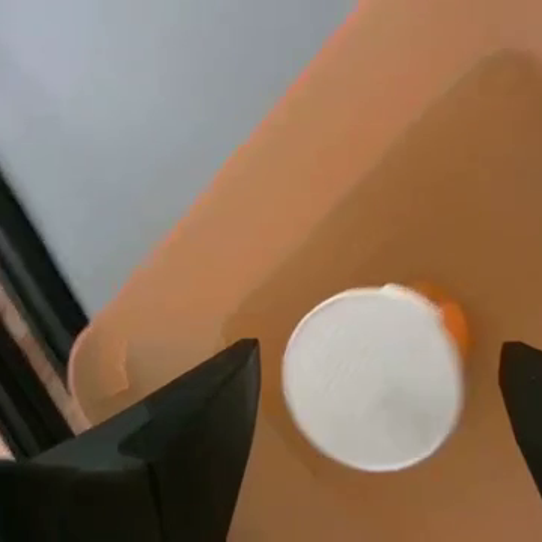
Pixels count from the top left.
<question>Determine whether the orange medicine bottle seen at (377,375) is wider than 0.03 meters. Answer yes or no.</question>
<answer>Yes.</answer>
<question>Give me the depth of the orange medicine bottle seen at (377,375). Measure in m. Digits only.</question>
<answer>0.125</answer>
